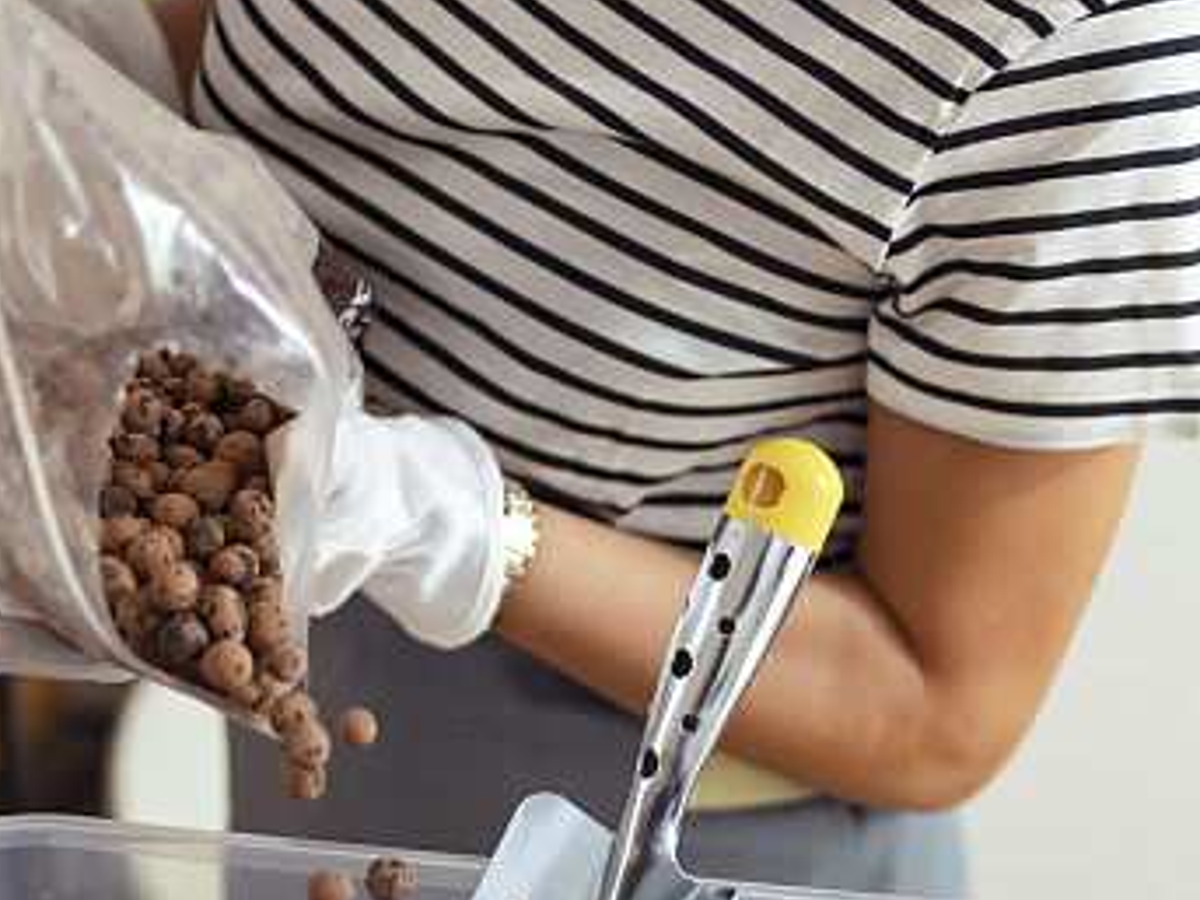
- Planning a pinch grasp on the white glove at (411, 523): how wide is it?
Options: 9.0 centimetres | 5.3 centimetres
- 9.0 centimetres
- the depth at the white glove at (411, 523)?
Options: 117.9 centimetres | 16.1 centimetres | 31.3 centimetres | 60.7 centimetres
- 117.9 centimetres
